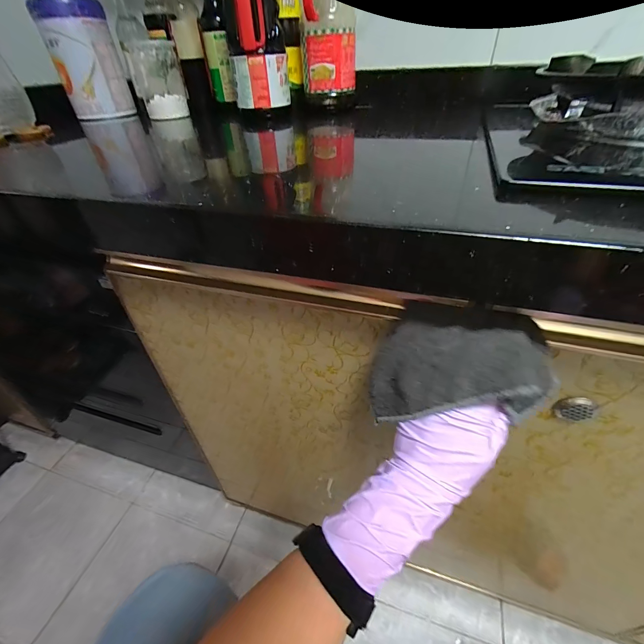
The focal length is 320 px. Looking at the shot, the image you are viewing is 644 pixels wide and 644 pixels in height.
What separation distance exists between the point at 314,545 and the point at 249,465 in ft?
1.332

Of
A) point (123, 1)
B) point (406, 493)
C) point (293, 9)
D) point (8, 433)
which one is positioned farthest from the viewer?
point (8, 433)

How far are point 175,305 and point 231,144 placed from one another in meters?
0.531

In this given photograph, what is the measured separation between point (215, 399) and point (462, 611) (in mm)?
691

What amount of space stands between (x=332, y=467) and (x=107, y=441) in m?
0.862

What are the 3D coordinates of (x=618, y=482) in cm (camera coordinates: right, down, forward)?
(31.1, 16.8, 34.0)

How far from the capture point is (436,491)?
255 millimetres

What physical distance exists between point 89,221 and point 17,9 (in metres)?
0.638

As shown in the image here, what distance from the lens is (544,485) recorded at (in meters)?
0.386

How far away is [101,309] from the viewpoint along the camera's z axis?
1.311 m

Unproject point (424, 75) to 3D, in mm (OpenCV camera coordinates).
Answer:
(194, -466, 613)

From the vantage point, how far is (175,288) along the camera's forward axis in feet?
1.216

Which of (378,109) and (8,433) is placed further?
(8,433)

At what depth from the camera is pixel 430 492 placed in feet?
0.836

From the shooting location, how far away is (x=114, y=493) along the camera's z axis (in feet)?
3.000

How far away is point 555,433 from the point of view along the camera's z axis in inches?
12.86

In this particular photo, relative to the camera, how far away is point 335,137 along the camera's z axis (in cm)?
64.4

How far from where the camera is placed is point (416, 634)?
0.651m

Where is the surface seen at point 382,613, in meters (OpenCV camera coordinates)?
(0.127, 0.610, 0.679)

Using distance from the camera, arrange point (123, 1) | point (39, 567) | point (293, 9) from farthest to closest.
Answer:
point (39, 567) → point (123, 1) → point (293, 9)

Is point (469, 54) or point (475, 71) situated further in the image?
point (469, 54)

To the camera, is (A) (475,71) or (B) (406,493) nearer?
(B) (406,493)
